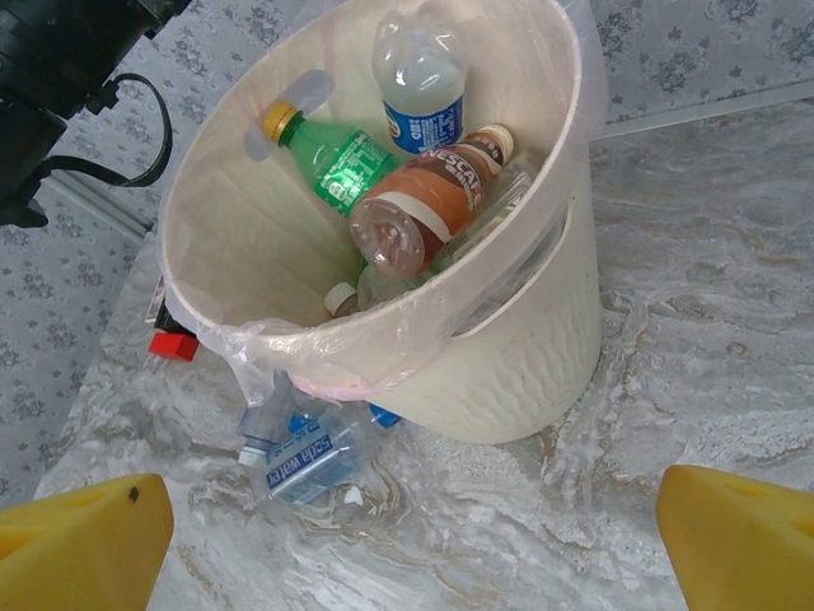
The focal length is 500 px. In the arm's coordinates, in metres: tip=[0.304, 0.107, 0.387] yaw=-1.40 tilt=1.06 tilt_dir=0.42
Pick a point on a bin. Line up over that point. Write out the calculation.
Bin: pixel (522, 369)
Going straight down, the gripper lands at: (612, 585)
Error right in the image ≈ -0.014 m
Error up in the image ≈ 0.115 m
Image right, in the arm's axes = (cos(yaw), sin(yaw)) = (cos(-1.40), sin(-1.40)) = (0.170, -0.985)
Image up, in the arm's axes = (-sin(yaw), cos(yaw)) = (0.985, 0.170)
Move = error right × image right + error up × image up = -0.014 × (0.170, -0.985) + 0.115 × (0.985, 0.170) = (0.111, 0.033) m
Goal = tip + move = (0.304, 0.107) + (0.111, 0.033) = (0.415, 0.140) m
Length of the move = √(0.111² + 0.033²) = 0.116 m
Lined up to begin with (within 0.02 m)? 0.116 ≥ 0.02, so no
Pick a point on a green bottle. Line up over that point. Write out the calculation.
Green bottle: pixel (337, 159)
Going straight down, the gripper lands at: (612, 585)
Error right in the image ≈ -0.107 m
Error up in the image ≈ 0.262 m
Image right, in the arm's axes = (cos(yaw), sin(yaw)) = (cos(-1.40), sin(-1.40)) = (0.170, -0.985)
Image up, in the arm's axes = (-sin(yaw), cos(yaw)) = (0.985, 0.170)
Move = error right × image right + error up × image up = -0.107 × (0.170, -0.985) + 0.262 × (0.985, 0.170) = (0.240, 0.150) m
Goal = tip + move = (0.304, 0.107) + (0.240, 0.150) = (0.544, 0.257) m
Length of the move = √(0.240² + 0.150²) = 0.283 m
Lined up to begin with (within 0.02 m)? 0.283 ≥ 0.02, so no
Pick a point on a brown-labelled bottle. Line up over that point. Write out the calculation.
Brown-labelled bottle: pixel (426, 204)
Going straight down, the gripper lands at: (612, 585)
Error right in the image ≈ -0.037 m
Error up in the image ≈ 0.185 m
Image right, in the arm's axes = (cos(yaw), sin(yaw)) = (cos(-1.40), sin(-1.40)) = (0.170, -0.985)
Image up, in the arm's axes = (-sin(yaw), cos(yaw)) = (0.985, 0.170)
Move = error right × image right + error up × image up = -0.037 × (0.170, -0.985) + 0.185 × (0.985, 0.170) = (0.176, 0.068) m
Goal = tip + move = (0.304, 0.107) + (0.176, 0.068) = (0.480, 0.175) m
Length of the move = √(0.176² + 0.068²) = 0.189 m
Lined up to begin with (within 0.02 m)? 0.189 ≥ 0.02, so no
